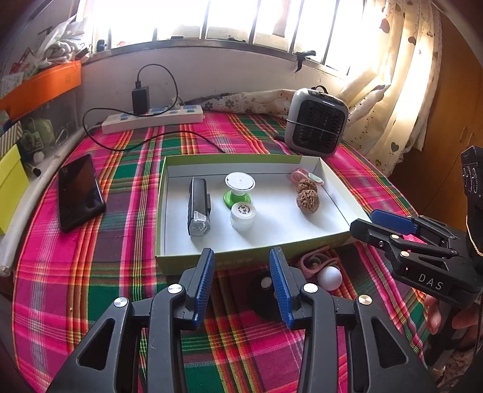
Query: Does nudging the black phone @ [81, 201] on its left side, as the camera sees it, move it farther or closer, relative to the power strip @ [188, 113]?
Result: Closer.
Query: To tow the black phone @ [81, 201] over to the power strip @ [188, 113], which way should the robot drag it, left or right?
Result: Right.
